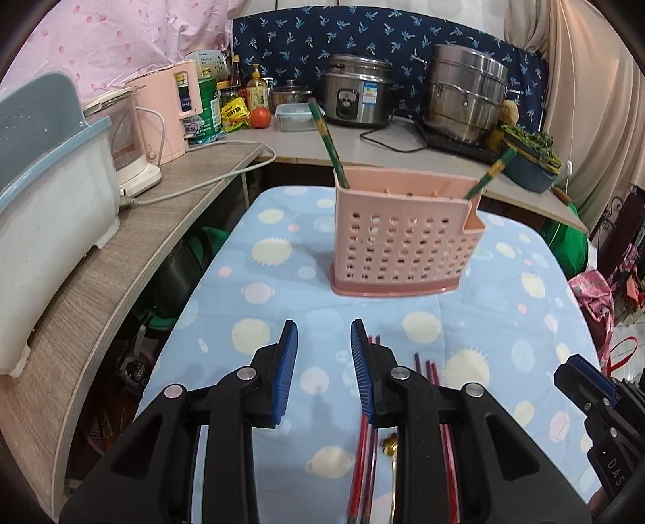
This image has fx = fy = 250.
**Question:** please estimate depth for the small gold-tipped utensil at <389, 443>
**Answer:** Approx. 7.0 inches.

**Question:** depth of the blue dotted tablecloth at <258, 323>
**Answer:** Approx. 11.0 inches.

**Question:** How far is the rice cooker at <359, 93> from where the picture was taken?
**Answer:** Approx. 25.3 inches.

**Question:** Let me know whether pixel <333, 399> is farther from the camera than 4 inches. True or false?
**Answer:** True.

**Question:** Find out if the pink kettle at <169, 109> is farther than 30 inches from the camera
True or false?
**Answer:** False.

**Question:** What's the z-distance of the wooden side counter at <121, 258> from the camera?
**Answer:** Approx. 10.0 inches.

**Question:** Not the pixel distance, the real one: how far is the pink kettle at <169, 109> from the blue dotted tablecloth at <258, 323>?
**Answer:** Approx. 20.8 inches.

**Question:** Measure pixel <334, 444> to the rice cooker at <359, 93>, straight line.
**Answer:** Approx. 33.1 inches.

